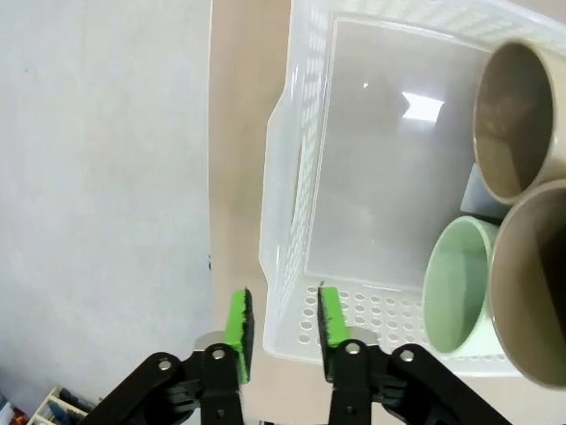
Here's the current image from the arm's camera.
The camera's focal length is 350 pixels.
Which of pixel [147, 276] or pixel [511, 188] is the shorter distance from the camera?

Pixel [511, 188].

Which of pixel [538, 241] or pixel [407, 264] is the shorter distance from the camera?

Pixel [538, 241].

Which of pixel [20, 218] or pixel [301, 266] is the shorter distance from the camera?

Pixel [301, 266].

What's the distance from my viewpoint to pixel [322, 95]?

About 20.7 centimetres.

